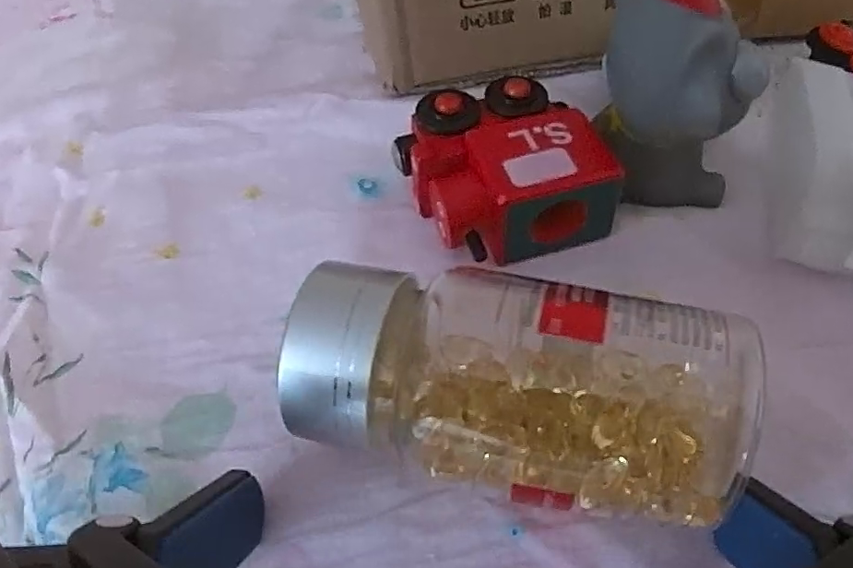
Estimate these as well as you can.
the red toy train at (514, 177) range from camera (cm) = 17.2
breadth of the red toy train at (514, 177) (cm) = 5.3
viewer distance to the grey elephant toy at (682, 73) (cm) = 15.4
